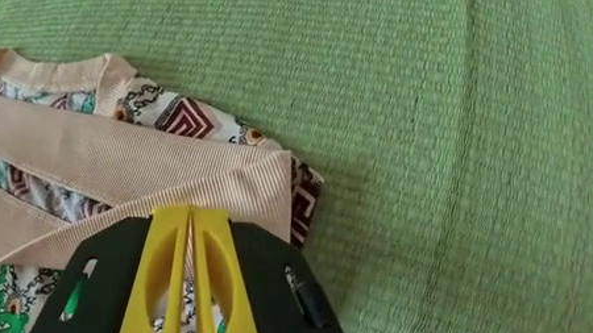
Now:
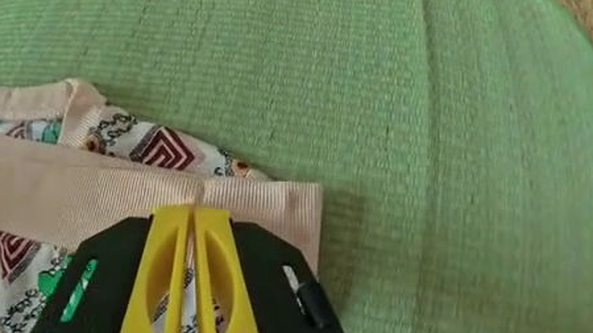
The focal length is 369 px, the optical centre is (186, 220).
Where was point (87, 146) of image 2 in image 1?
[117, 116]
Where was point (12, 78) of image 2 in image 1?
[60, 53]
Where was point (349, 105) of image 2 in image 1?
[377, 74]
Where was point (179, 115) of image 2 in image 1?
[204, 84]
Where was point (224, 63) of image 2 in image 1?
[251, 33]
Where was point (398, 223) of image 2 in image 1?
[418, 200]
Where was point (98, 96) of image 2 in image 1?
[128, 69]
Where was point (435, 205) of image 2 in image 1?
[462, 184]
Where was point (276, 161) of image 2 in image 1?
[293, 129]
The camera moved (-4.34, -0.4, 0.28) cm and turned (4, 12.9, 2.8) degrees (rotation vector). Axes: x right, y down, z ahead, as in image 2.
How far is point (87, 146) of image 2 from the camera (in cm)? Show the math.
Match in image 1: (117, 116)
Lens distortion: small
Without the rotation = (117, 116) rotated by (-4, -12.9, -2.8) degrees = (23, 143)
Shift in x = 23 − 87 = -64 px
Pixels from centre = 23 − 186 = -163 px
Depth = (focal length × move right − pixels from centre × move ahead) / shift = (369 × (-4.34) − (-163) × 0.28) / (-64) = (-1601.46 − (-45.64)) / (-64) = -1555.82 / (-64) = 24.3 cm
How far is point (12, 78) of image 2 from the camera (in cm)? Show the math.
Match in image 1: (60, 53)
Lens distortion: too large to triangulate
Depth ≈ 29.1 cm
